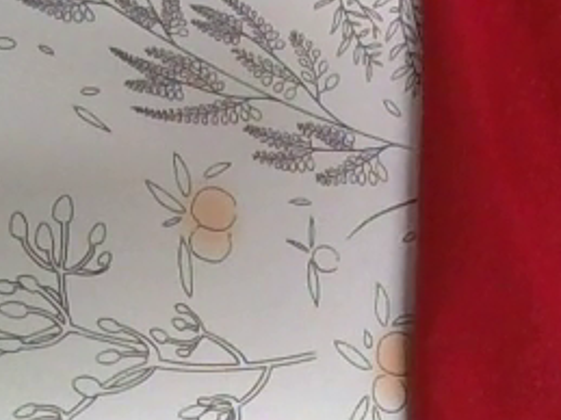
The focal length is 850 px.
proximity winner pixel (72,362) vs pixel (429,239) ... pixel (72,362)
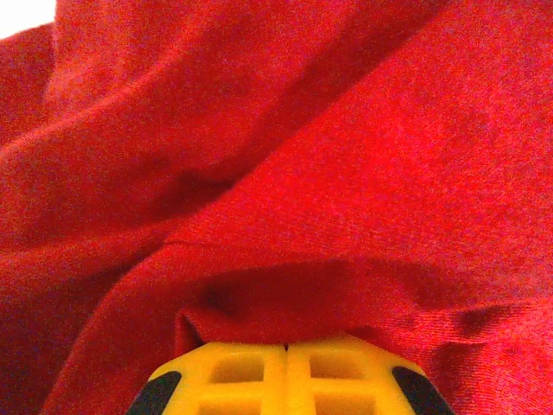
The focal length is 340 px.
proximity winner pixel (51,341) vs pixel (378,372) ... pixel (378,372)
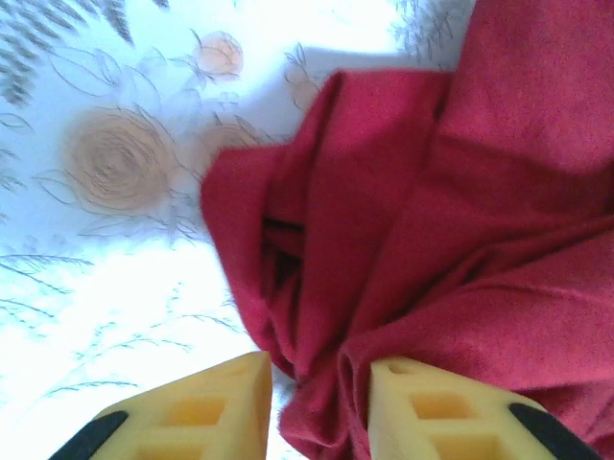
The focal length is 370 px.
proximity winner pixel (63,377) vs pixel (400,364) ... pixel (400,364)
